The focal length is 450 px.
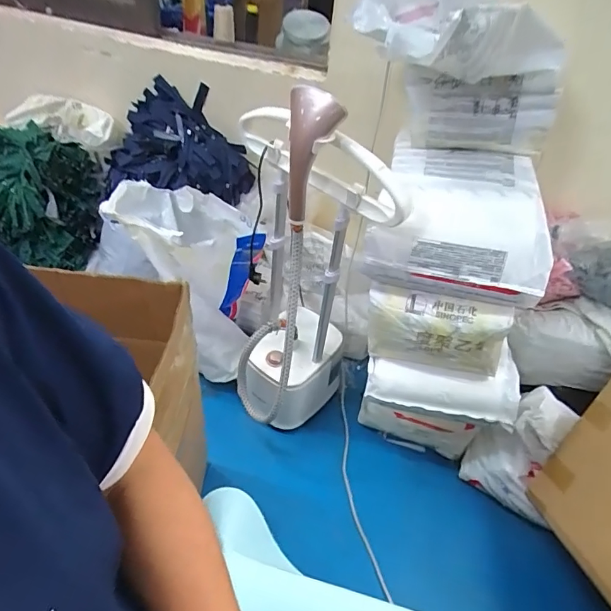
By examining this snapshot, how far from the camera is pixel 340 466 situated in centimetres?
125.2

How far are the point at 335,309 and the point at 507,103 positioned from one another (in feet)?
2.530

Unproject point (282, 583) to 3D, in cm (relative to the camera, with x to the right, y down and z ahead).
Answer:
(-2.3, 28.1, 45.7)

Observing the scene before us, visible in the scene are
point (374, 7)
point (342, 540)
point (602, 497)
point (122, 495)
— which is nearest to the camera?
point (122, 495)

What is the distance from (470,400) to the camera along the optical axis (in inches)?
43.99

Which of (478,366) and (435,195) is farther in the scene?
(478,366)

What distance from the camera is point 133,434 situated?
30.5 centimetres

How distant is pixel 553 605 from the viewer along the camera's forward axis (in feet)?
3.342

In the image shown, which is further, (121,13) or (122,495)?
(121,13)

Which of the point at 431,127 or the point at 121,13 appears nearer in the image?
the point at 431,127

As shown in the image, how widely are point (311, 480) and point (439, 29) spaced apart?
1085 mm

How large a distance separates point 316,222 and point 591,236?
75.6 centimetres

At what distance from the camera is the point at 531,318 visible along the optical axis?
1.207 meters

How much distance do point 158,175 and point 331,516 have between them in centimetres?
103.1

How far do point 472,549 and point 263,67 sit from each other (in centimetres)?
135.2

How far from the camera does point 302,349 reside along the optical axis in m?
1.317

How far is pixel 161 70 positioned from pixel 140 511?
124.4cm

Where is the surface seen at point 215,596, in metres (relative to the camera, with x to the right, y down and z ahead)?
(-0.061, 0.197, 0.307)

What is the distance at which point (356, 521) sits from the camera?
1.181 meters

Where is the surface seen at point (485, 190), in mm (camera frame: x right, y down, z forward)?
(375, -241, 943)

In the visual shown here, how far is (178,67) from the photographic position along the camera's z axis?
1.228 m

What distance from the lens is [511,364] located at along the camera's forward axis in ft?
3.748

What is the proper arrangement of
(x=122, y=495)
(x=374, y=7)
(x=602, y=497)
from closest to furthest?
(x=122, y=495), (x=374, y=7), (x=602, y=497)
